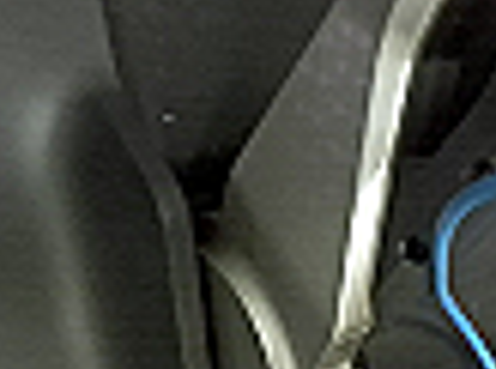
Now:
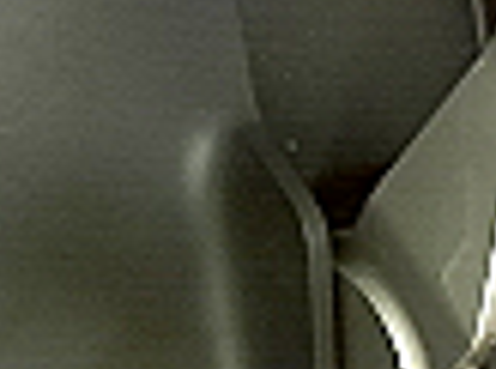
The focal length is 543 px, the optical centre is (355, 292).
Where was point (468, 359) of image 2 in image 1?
[333, 353]
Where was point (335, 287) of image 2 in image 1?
[203, 278]
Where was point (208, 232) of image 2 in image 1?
[58, 217]
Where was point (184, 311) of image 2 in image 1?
[32, 306]
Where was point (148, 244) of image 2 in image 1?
out of view
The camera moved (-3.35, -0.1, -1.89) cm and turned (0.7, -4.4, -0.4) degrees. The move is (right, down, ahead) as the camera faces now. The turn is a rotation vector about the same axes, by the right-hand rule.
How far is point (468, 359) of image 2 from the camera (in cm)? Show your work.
In image 1: (333, 353)
Lens distortion: small
With the camera's turn undone = (333, 353) rotated by (-0.7, 4.4, 0.4) degrees = (374, 360)
Disparity in x = 374 - 468 = -94 px
Pixels from centre = 374 - 355 = 19 px
Depth = (focal length * move right - pixels from centre * move ahead) / disparity = (543 * (-3.35) - 19 * (-1.89)) / (-94) = (-1819.05 - (-35.91)) / (-94) = -1783.14 / (-94) = 19.0 cm
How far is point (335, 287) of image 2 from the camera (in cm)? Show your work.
In image 1: (203, 278)
Lens distortion: small
With the camera's turn undone = (203, 278) rotated by (-0.7, 4.4, 0.4) degrees = (247, 284)
Disparity in x = 247 - 335 = -88 px
Pixels from centre = 247 - 355 = -108 px
Depth = (focal length * move right - pixels from centre * move ahead) / disparity = (543 * (-3.35) - (-108) * (-1.89)) / (-88) = (-1819.05 - 204.12) / (-88) = -2023.17 / (-88) = 23.0 cm
